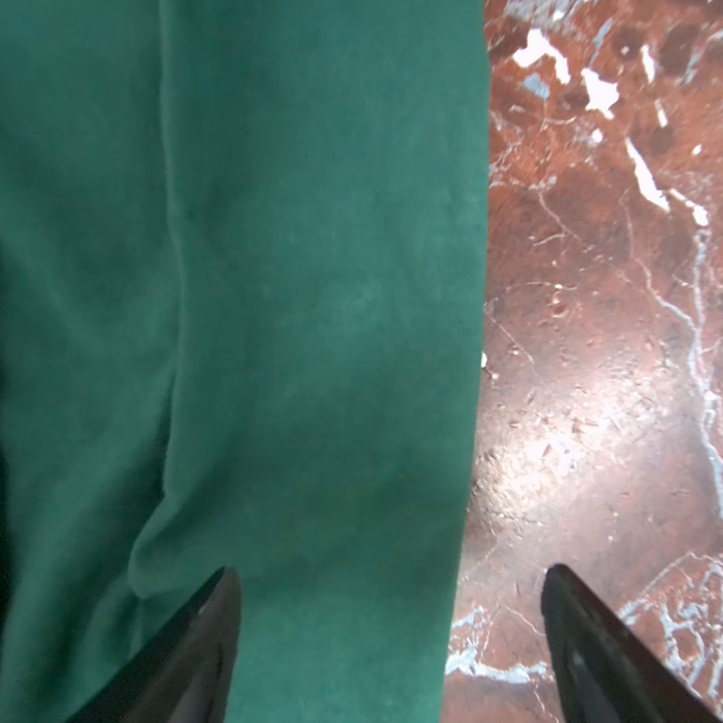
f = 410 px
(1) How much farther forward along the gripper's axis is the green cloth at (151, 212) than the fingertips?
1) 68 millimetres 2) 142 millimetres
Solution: 1)
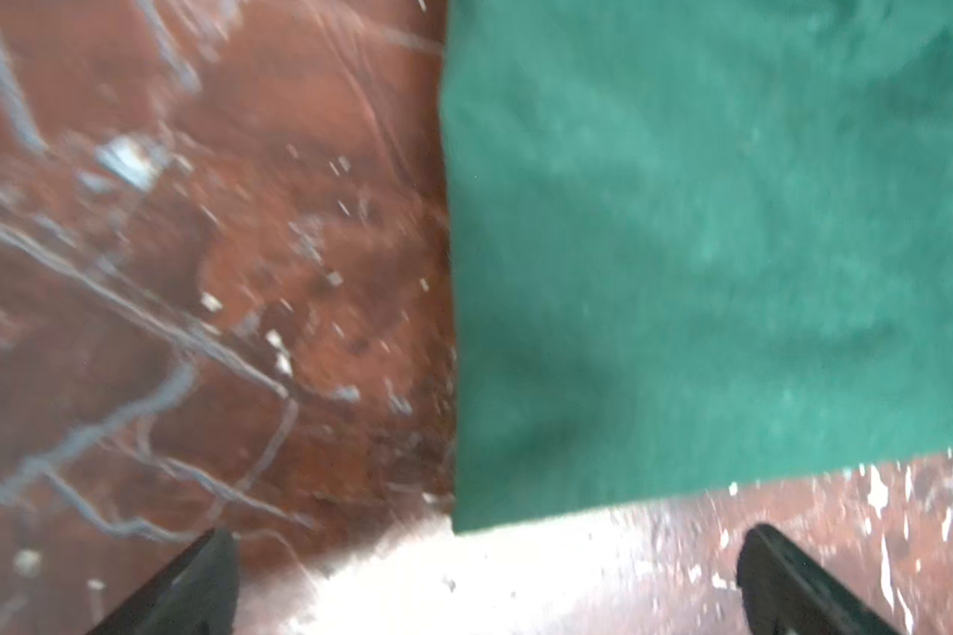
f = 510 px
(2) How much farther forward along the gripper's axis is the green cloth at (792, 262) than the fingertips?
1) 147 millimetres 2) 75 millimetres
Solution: 2)
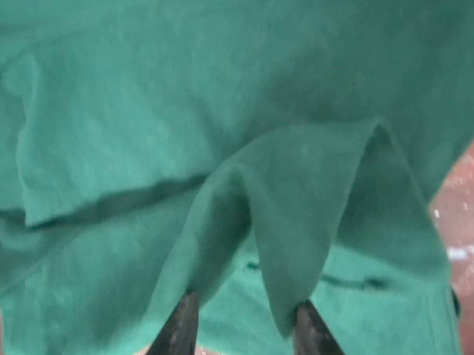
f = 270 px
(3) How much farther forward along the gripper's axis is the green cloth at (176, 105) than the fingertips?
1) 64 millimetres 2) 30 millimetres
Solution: 1)
